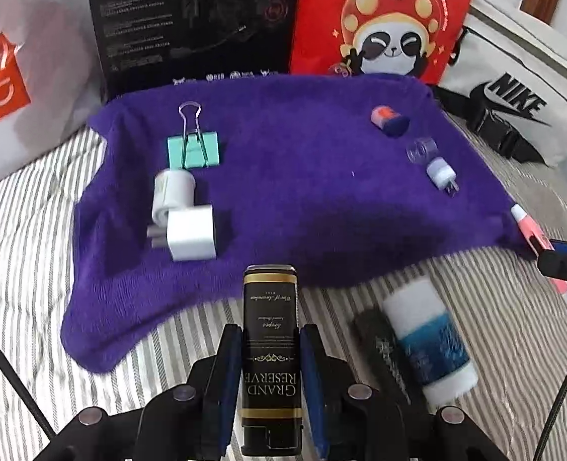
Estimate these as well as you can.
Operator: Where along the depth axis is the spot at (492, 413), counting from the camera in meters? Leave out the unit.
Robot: 0.153
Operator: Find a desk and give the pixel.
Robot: Desk not visible
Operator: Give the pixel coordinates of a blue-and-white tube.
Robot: (431, 338)
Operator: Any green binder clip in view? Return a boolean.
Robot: True
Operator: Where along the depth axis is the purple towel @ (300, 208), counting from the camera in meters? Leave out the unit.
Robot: 0.229
